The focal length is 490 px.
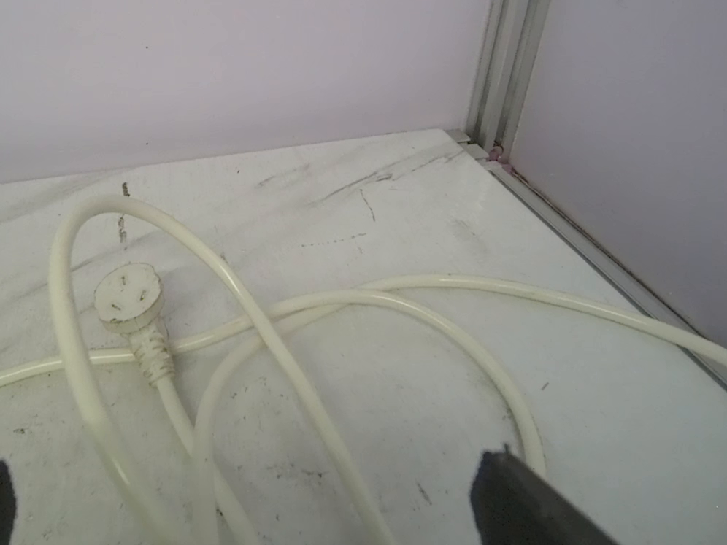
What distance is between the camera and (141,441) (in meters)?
0.21

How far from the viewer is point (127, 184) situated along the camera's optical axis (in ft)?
1.13

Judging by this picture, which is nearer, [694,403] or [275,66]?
[694,403]

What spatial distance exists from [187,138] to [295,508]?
298 millimetres

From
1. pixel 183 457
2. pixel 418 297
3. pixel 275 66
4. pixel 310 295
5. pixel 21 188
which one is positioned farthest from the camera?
pixel 275 66

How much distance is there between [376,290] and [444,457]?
0.293ft

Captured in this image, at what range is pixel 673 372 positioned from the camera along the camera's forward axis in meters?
0.29

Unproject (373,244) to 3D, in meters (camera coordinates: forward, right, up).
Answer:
(0.329, 0.003, 0.018)

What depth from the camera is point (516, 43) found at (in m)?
0.43

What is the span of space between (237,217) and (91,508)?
19.1 cm

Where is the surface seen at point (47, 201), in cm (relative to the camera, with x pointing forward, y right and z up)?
(32.0, -23.3, 4.8)

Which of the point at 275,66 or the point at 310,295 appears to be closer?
the point at 310,295

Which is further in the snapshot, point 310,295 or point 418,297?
point 418,297

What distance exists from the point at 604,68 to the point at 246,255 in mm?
284

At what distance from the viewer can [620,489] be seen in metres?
0.24

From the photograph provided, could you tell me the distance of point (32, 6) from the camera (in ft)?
0.95

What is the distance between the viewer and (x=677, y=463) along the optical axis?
253 mm

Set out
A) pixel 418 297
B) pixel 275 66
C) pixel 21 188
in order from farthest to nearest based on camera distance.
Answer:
pixel 275 66 > pixel 21 188 > pixel 418 297

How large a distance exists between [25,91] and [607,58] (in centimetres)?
43.0

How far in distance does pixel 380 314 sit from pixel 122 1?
0.907 feet

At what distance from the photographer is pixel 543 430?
252 millimetres

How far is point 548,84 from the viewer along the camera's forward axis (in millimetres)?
439

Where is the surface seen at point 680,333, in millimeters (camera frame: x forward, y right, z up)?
(294, 147, -24)
